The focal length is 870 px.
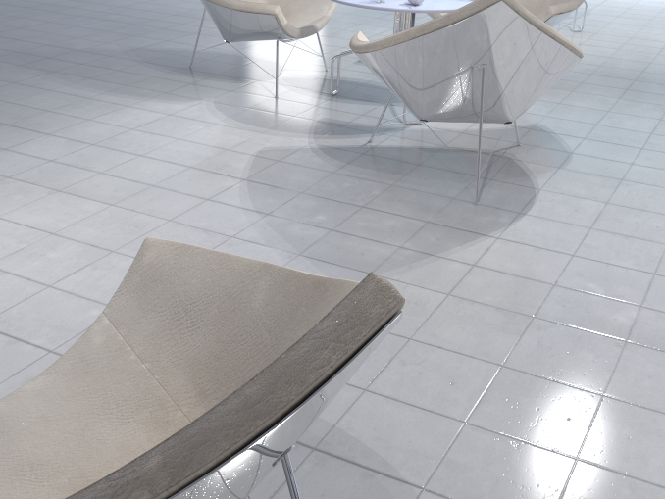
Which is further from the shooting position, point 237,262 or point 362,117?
point 362,117

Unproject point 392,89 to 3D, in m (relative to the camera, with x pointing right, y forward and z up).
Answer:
(0.23, 3.35, 0.61)

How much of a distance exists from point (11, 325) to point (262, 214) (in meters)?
1.02

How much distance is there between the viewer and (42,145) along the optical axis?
11.7ft

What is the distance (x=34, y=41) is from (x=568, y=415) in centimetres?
442

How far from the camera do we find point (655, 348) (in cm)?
231

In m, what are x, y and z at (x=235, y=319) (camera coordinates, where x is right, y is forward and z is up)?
(-0.17, 1.55, -0.12)

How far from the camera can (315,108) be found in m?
4.25

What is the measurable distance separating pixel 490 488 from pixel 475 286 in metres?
0.90

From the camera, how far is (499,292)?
8.42ft

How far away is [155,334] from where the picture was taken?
5.19 ft

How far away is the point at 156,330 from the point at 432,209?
1.71 meters

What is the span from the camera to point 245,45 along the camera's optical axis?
5.48m

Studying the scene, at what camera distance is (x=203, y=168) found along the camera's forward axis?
11.2 ft

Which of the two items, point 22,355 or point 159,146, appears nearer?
point 22,355

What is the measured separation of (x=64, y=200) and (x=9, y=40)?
2.75 m

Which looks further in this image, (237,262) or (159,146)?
(159,146)

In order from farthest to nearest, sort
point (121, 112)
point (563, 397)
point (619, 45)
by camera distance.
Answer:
1. point (619, 45)
2. point (121, 112)
3. point (563, 397)

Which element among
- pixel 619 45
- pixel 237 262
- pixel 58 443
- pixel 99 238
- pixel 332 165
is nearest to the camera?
pixel 58 443

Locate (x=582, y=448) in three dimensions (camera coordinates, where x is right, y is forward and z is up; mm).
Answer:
(544, 1912, -434)

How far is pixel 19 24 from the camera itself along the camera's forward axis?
5.81 meters

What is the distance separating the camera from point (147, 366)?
154cm

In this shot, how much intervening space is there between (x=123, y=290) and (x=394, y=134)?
2440 mm
